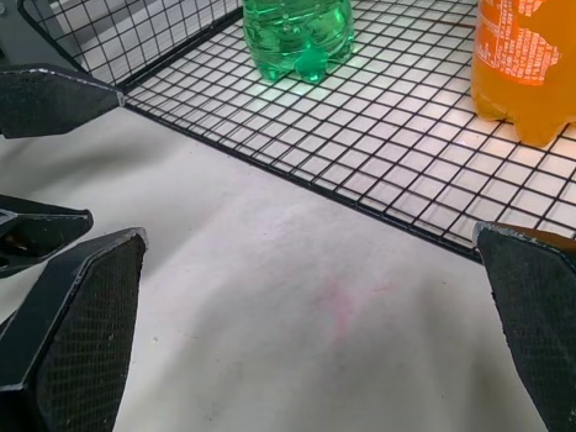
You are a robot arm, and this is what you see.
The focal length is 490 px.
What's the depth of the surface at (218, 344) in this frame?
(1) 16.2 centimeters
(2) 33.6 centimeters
(1)
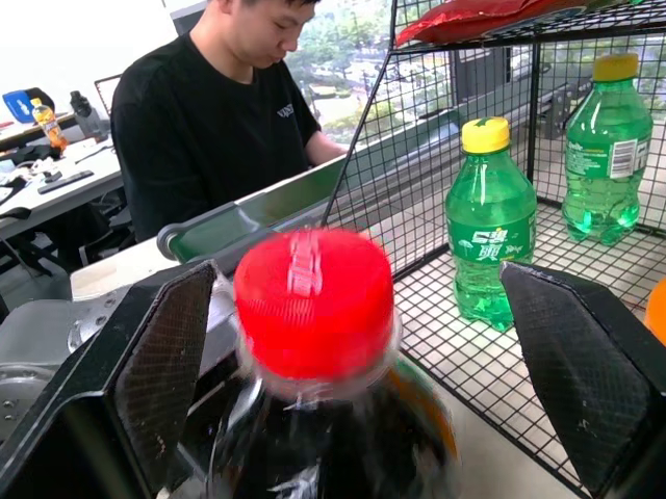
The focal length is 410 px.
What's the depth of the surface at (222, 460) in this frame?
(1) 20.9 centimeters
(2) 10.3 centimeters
(2)
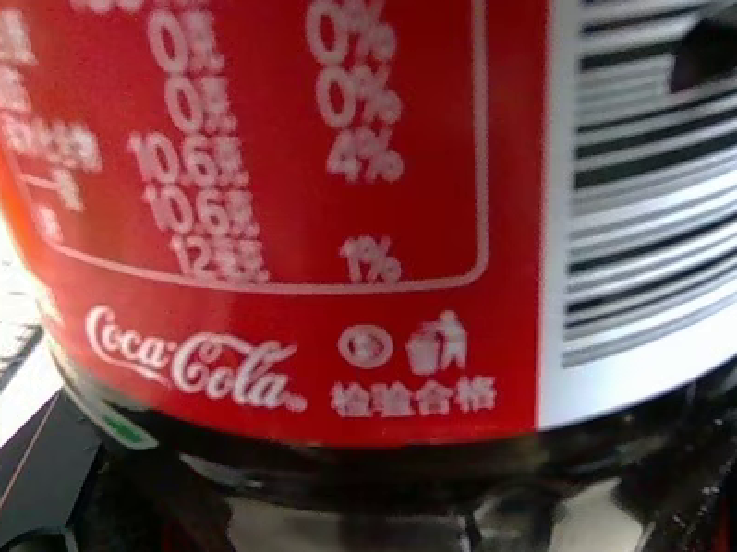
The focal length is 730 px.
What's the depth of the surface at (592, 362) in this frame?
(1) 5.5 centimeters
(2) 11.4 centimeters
(1)
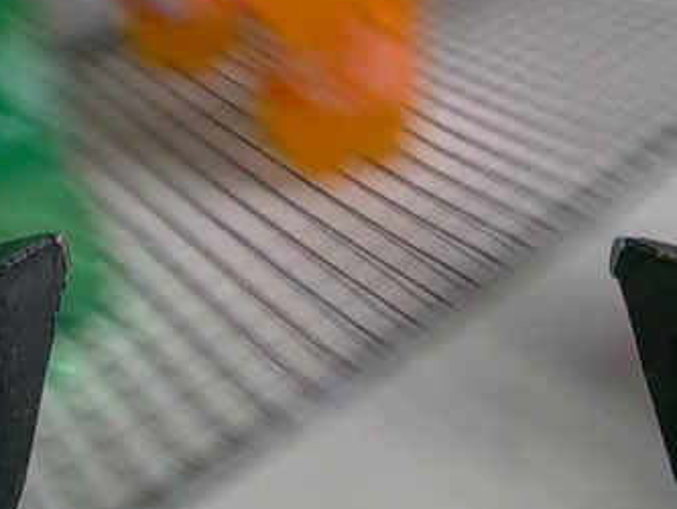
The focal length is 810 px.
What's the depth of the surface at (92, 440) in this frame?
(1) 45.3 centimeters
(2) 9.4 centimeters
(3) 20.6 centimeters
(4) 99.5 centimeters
(3)
